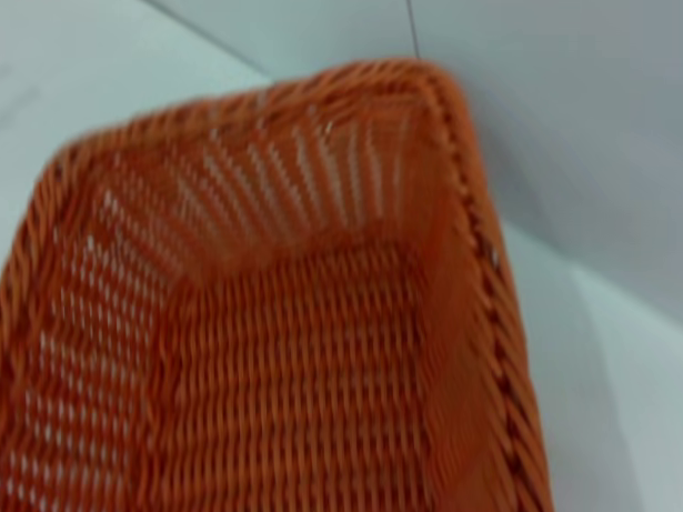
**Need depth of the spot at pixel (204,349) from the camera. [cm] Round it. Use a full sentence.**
In camera coordinates, the spot at pixel (204,349) has a depth of 35 centimetres.

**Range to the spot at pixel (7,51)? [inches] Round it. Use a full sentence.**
In camera coordinates, the spot at pixel (7,51) has a depth of 23 inches.

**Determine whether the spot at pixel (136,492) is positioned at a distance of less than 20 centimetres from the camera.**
no

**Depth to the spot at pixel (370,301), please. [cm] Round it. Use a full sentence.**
The z-distance from the camera to the spot at pixel (370,301) is 34 centimetres.

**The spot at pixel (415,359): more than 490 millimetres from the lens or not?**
no

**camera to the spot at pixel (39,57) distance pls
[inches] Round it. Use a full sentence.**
The range from the camera to the spot at pixel (39,57) is 22 inches.

